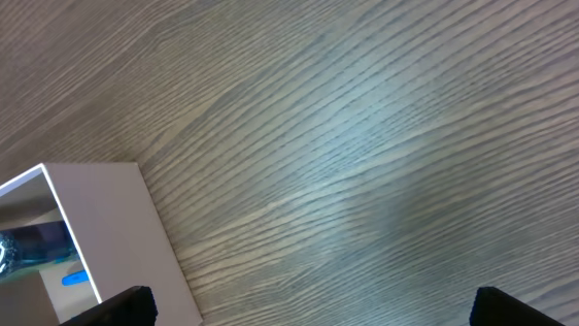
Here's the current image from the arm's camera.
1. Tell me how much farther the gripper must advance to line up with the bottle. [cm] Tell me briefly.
About 16.8 cm.
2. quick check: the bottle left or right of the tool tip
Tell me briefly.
Left, as far as I can tell.
